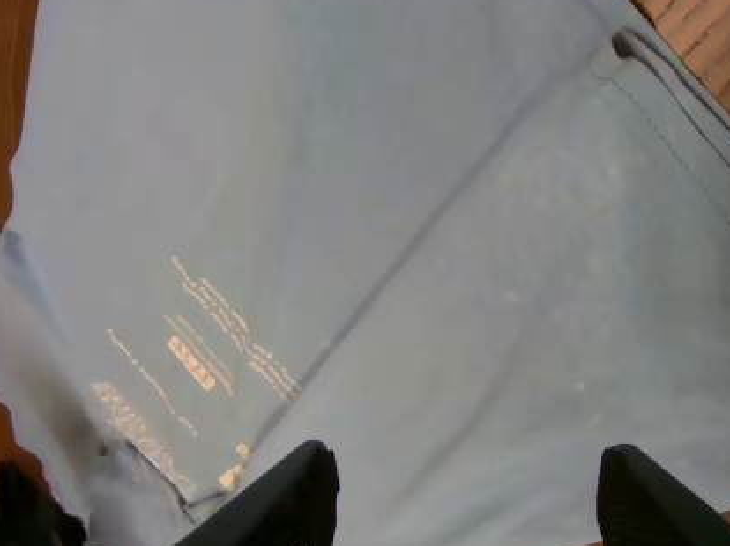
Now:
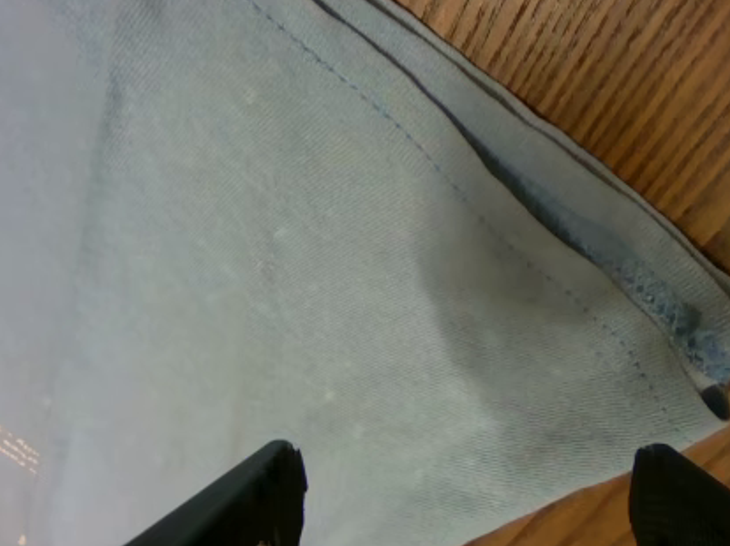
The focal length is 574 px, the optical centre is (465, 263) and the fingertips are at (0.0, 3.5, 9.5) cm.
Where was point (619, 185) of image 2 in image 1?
out of view
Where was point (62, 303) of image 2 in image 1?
[380, 277]
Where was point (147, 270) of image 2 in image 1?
[466, 268]
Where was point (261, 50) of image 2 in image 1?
[639, 146]
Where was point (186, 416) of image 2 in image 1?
[442, 379]
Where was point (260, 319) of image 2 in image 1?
[547, 320]
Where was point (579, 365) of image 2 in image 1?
out of view
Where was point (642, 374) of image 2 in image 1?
out of view
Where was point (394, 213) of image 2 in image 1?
[695, 270]
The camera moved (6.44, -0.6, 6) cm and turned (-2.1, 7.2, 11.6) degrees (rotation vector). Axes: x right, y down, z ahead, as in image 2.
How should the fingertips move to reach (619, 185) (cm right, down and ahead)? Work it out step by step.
Match in image 1: out of view, so can't triangulate
Estimated depth ≈ 11.5 cm
Right of the camera = (x - centre x) · depth / focal length = (619 - 465) · 11.5 / 574 = 3.1 cm
Down from the camera = (y - centre y) · depth / focal length = (185 - 263) · 11.5 / 574 = -1.6 cm
From the fingertips = (right, down, depth) - fingertips = (3.1, -1.6, 11.5) - (0.0, 3.5, 9.5) = (3.1, -5.1, 2.0) cm
Would the fingertips close on that exact spot? no
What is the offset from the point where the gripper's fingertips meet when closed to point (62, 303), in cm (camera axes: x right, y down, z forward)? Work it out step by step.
Match in image 1: (380, 277)
Lens distortion: small
Without the rotation = (380, 277) rotated by (2.1, -7.2, -11.6) degrees = (308, 281)
Disparity in x = 308 - 62 = 246 px
Pixels from centre = 308 - 465 = -157 px
Depth = (focal length · move right - pixels from centre · move ahead) / disparity = (574 · 6.44 - (-157) · 6) / 246 = (3696.56 - (-942)) / 246 = 4638.56 / 246 = 18.9 cm
Right of the camera = (x - centre x) · depth / focal length = (62 - 465) · 18.9 / 574 = -13.3 cm
Down from the camera = (y - centre y) · depth / focal length = (303 - 263) · 18.9 / 574 = 1.3 cm
From the fingertips = (right, down, depth) - fingertips = (-13.3, 1.3, 18.9) - (0.0, 3.5, 9.5) = (-13.3, -2.2, 9.4) cm
Would the fingertips close on that exact spot? no
